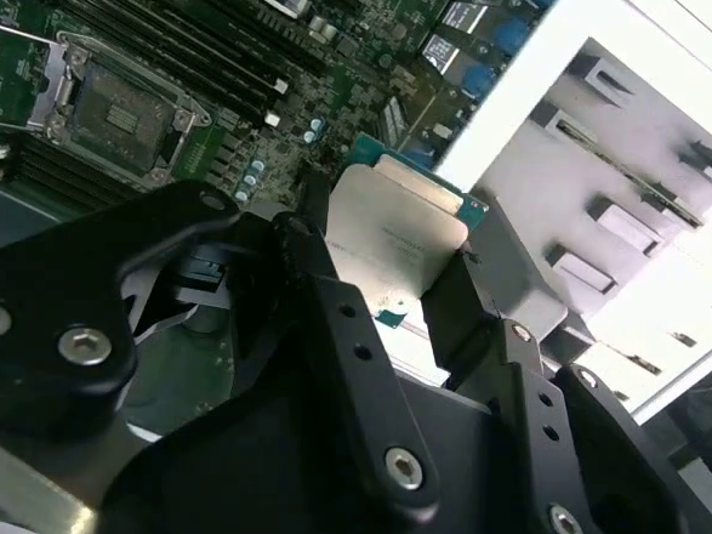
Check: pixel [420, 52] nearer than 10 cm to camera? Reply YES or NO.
NO
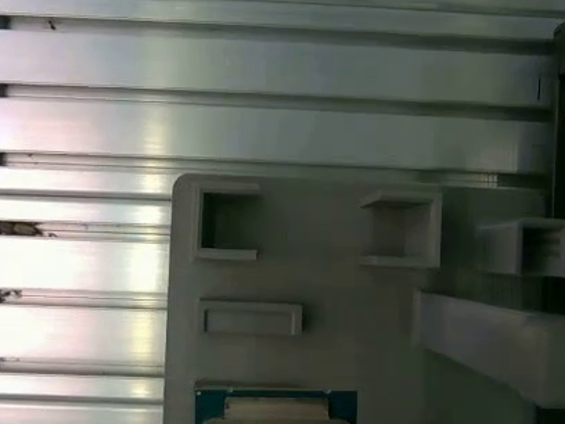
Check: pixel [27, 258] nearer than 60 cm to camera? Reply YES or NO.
YES
